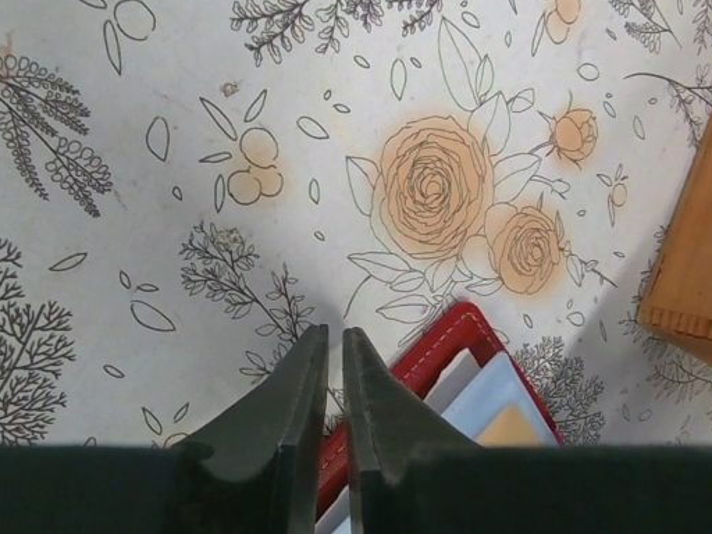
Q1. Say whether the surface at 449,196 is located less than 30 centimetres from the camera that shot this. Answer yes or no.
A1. yes

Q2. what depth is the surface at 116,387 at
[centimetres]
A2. 12.9 centimetres

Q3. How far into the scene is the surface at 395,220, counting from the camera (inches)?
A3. 6.2 inches

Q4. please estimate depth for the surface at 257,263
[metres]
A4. 0.141 metres

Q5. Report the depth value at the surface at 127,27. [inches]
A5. 4.7 inches

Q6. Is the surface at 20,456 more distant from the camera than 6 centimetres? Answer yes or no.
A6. no

